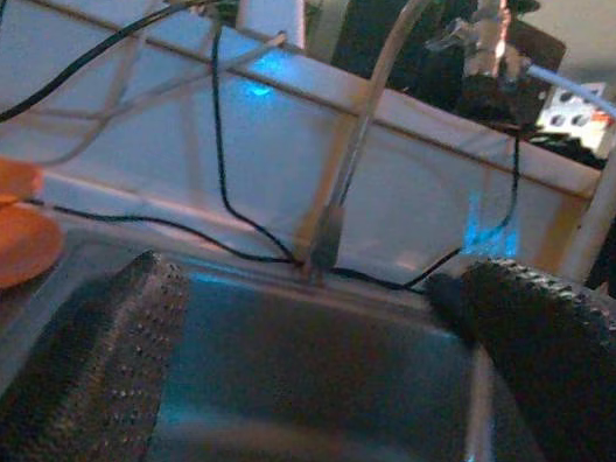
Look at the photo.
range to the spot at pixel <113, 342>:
0.068 m
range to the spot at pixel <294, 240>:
0.593 m
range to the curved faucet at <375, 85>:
0.518 m
